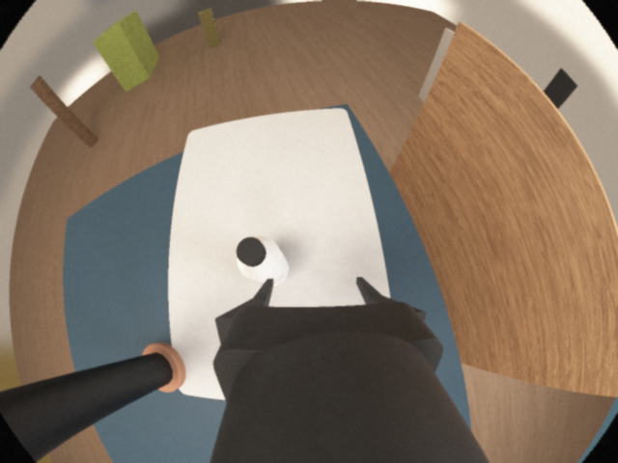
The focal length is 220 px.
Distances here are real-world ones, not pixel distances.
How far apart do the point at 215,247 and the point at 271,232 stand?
9.9 centimetres

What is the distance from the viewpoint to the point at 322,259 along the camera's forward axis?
0.340m

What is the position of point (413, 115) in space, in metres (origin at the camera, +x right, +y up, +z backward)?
(0.788, 0.875, -1.389)

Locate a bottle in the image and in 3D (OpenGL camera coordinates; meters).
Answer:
(266, 259), at (-0.047, -0.031, -0.237)

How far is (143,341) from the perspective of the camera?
0.297 metres

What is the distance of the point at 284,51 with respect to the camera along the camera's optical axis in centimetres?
171.8

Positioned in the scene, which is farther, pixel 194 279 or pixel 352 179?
pixel 352 179

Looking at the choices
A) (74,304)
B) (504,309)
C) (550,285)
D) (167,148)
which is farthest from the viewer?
(167,148)

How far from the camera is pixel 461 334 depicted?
618mm

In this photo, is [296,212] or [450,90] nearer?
[296,212]

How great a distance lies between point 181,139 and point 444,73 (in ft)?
5.407

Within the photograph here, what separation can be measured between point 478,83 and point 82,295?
3.357 ft

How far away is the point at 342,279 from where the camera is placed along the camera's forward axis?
33.0cm

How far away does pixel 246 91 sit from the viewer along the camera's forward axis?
150.4 cm

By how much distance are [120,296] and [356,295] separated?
455mm

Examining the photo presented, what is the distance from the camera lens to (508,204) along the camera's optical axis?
0.350 meters

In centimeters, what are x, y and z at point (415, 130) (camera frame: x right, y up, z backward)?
(33.9, 32.1, -60.2)

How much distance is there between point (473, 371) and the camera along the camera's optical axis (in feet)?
2.756
